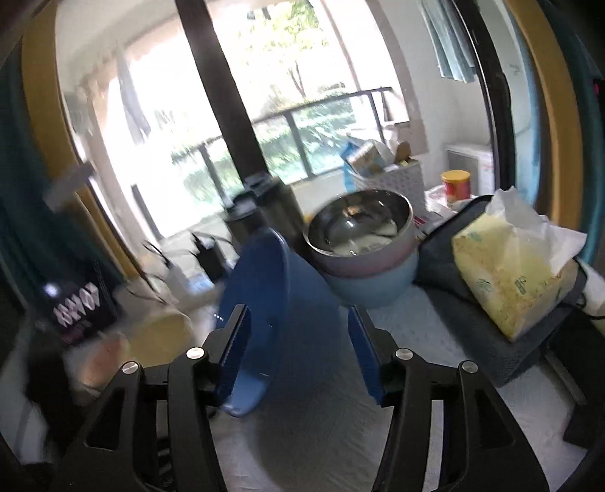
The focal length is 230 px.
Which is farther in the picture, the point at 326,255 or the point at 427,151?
the point at 427,151

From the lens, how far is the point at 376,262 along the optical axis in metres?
0.20

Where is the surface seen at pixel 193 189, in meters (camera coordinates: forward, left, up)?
(1.809, 0.906, 0.495)

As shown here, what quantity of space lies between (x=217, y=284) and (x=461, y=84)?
2.46 metres

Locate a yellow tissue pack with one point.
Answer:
(511,273)

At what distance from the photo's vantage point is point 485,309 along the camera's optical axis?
0.16 metres

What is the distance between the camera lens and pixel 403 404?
0.05 metres

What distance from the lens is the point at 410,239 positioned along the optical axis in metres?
0.20

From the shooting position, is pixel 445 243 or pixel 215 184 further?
pixel 215 184

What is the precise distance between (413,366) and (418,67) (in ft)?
7.67

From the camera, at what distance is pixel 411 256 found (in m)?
0.21

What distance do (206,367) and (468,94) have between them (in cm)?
247.7

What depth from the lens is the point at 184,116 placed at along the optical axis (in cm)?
151.3

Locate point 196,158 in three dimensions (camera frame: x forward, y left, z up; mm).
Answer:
(1693, 855, 731)

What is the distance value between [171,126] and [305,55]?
51.11 inches

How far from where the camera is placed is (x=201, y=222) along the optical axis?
194.6 cm

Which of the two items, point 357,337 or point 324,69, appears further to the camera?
point 324,69

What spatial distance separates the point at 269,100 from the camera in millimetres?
1642
